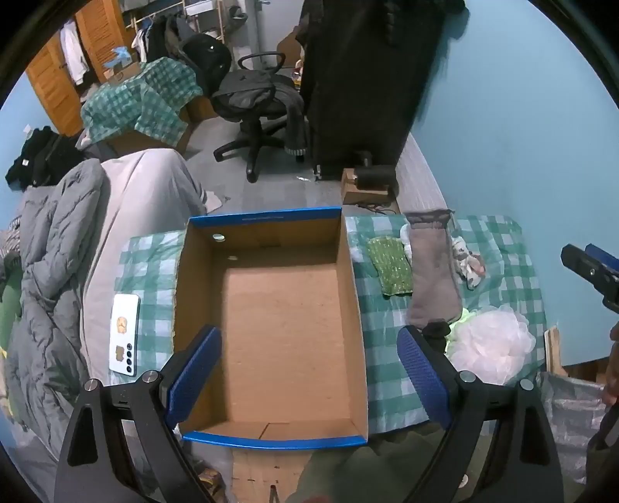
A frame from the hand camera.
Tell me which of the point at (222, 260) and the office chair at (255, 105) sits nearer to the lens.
point at (222, 260)
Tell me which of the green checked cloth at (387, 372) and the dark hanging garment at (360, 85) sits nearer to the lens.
green checked cloth
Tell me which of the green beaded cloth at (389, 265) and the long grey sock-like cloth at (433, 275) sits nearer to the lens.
long grey sock-like cloth
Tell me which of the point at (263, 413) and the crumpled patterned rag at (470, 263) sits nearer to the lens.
point at (263, 413)
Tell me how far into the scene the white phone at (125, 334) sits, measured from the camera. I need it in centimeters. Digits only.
33.8
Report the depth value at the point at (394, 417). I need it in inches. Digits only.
11.9
